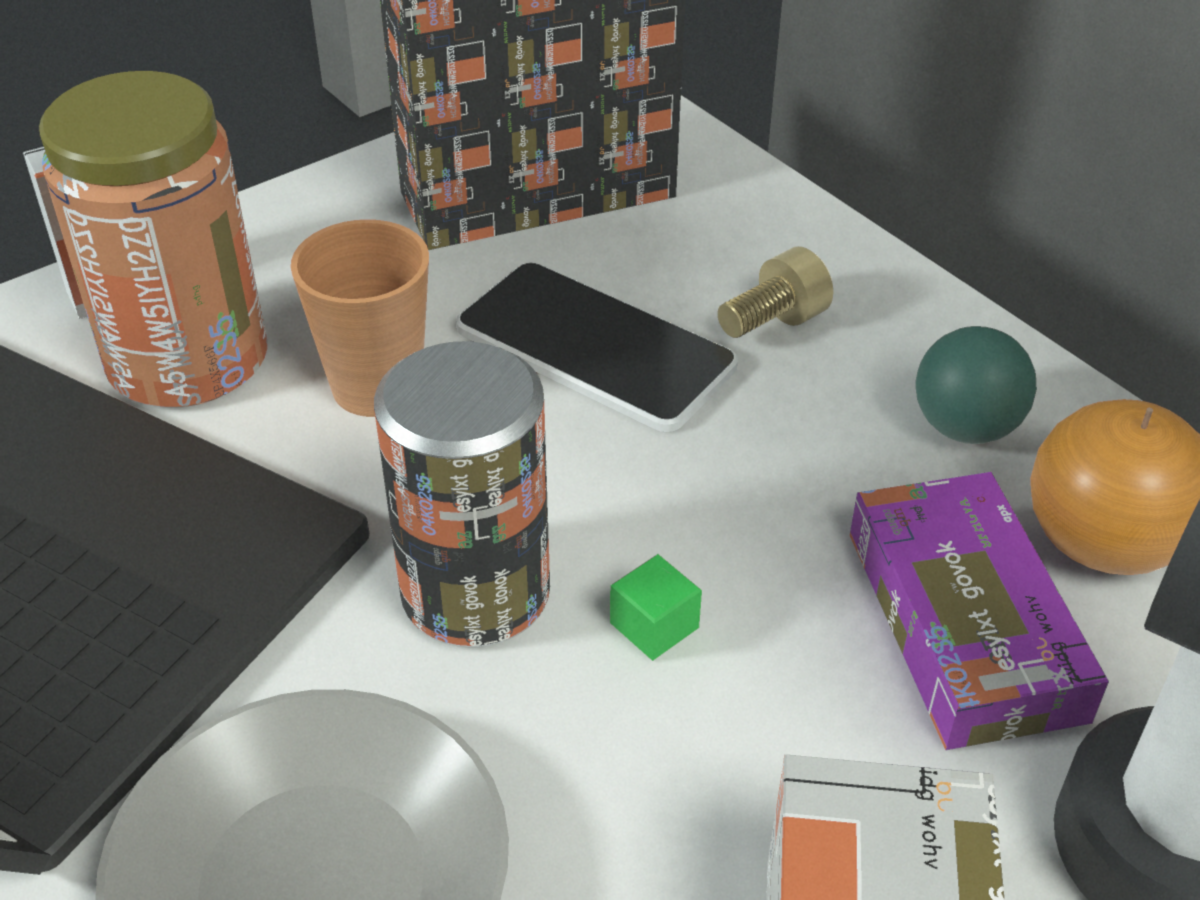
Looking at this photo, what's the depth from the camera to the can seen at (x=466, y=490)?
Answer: Looks like 22.5 inches.
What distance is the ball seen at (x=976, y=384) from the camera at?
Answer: Its depth is about 27.3 inches.
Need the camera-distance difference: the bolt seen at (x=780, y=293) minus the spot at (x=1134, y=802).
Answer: 9.2 inches behind.
